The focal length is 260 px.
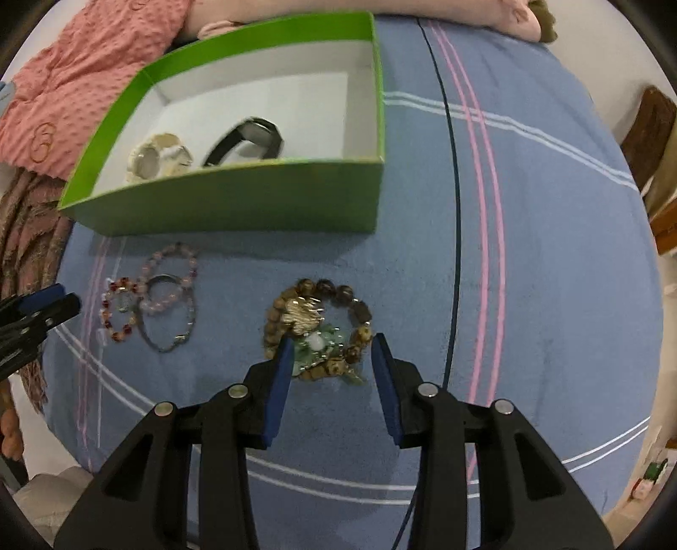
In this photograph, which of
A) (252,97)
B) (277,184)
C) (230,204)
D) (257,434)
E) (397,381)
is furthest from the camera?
(252,97)

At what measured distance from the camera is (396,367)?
0.090 metres

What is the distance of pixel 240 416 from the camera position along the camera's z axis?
0.067 metres

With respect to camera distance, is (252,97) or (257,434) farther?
(252,97)

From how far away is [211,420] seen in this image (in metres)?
0.060

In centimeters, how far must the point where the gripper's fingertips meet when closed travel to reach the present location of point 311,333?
1.9

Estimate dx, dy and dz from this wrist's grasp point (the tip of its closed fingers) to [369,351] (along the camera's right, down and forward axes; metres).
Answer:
(0.019, 0.008, 0.020)

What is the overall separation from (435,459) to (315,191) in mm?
118

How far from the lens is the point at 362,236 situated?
0.167 m

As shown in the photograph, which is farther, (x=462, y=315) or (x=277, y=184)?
(x=462, y=315)

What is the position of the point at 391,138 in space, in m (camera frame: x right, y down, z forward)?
(0.046, -0.111, 0.186)

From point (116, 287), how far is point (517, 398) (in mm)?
333

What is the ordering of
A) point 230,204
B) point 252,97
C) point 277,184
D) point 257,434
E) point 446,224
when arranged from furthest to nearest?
point 252,97 → point 446,224 → point 230,204 → point 277,184 → point 257,434

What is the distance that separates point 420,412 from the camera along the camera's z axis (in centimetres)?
6.9

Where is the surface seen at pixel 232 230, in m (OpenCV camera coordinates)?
(-0.073, -0.033, 0.176)

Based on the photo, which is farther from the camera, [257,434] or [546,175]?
[546,175]

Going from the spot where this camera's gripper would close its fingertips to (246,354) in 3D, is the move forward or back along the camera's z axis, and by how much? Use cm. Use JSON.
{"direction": "forward", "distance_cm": 2.5}

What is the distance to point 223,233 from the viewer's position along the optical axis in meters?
0.177

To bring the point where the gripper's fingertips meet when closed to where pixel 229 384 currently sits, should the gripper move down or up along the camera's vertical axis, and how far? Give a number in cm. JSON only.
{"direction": "down", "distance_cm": 3.4}

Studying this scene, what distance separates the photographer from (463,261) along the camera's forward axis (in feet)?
0.513

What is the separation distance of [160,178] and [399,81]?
0.237 metres

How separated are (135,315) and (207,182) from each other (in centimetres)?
14.0

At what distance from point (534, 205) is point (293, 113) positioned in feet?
0.731

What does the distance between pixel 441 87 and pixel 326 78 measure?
12.0 centimetres

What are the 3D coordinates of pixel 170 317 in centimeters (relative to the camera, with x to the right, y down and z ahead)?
(-12.2, 3.1, 16.5)

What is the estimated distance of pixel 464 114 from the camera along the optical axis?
0.189m

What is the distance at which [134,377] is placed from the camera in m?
0.156
